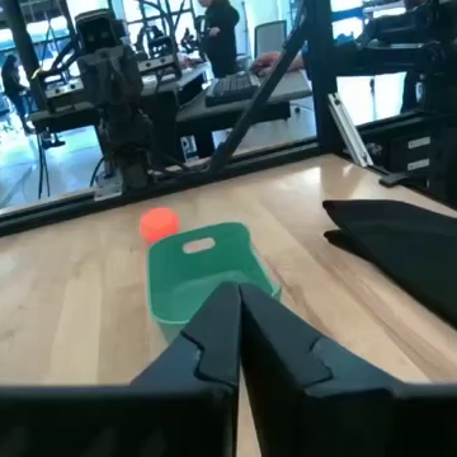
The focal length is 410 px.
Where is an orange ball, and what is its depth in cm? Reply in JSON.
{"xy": [159, 220], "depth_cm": 53.9}
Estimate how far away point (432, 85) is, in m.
0.730
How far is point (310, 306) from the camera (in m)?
0.364
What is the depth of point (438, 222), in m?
0.421
